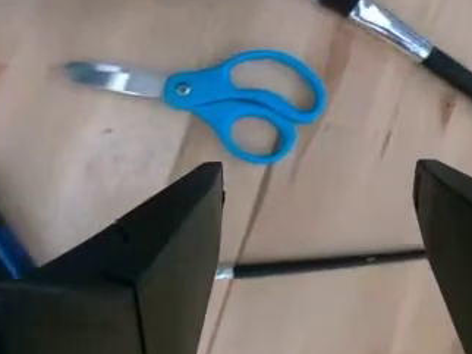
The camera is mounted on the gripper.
Which side of the thin paintbrush seen at (323, 265) would I tap, right or left as seen in the image, to move it closer to the blue scissors seen at (236, 102)? right
To have a horizontal scan of the image reach the blue scissors seen at (236, 102) only after the thin paintbrush seen at (323, 265), should it begin at the right or left edge? right
